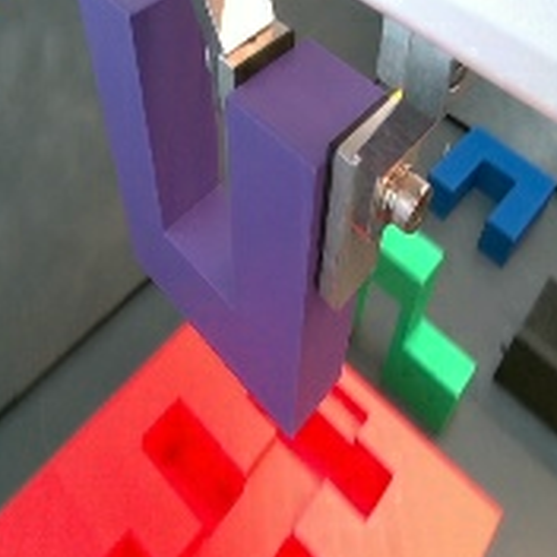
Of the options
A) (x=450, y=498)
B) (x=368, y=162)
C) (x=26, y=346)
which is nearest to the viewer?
(x=368, y=162)

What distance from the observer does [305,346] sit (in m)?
0.170

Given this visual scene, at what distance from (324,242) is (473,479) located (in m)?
0.300

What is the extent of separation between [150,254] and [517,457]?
32.0 cm

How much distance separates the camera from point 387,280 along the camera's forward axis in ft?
1.212

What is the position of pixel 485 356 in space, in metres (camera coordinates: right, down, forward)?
(0.185, 0.052, 0.443)

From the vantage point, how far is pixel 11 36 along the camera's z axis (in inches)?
15.27

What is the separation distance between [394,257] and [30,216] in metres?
0.283

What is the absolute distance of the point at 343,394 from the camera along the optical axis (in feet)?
1.156

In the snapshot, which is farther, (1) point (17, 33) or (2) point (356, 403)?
(1) point (17, 33)

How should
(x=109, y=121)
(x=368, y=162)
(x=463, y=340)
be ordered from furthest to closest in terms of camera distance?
(x=463, y=340), (x=109, y=121), (x=368, y=162)

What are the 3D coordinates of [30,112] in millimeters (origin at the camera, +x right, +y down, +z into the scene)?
(-197, -99, 395)

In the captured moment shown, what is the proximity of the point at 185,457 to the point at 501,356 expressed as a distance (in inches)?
11.25

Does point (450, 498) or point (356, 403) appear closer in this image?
point (450, 498)

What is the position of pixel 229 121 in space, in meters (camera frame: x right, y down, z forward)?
(-0.014, -0.033, 0.143)

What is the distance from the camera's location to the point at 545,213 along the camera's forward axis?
0.550m

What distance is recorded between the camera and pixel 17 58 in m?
0.390

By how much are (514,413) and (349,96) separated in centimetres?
35.0

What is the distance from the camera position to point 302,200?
0.133 meters

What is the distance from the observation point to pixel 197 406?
0.334 m

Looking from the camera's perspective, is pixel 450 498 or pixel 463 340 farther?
pixel 463 340

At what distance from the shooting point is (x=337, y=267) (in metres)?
0.142

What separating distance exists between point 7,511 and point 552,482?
391 mm
